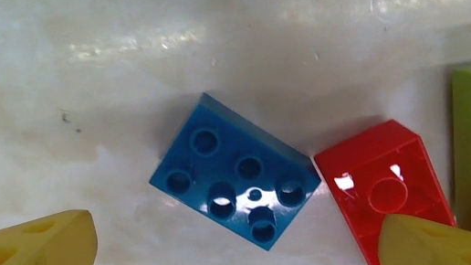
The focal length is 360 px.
The blue lego located at (x=235, y=170) is where the red lego located at (x=386, y=184) has to end up. Which way does it move, left or right?
left
Is the gripper's fingertip position short of the red lego located at (x=386, y=184) after moving 1cm forward?
yes
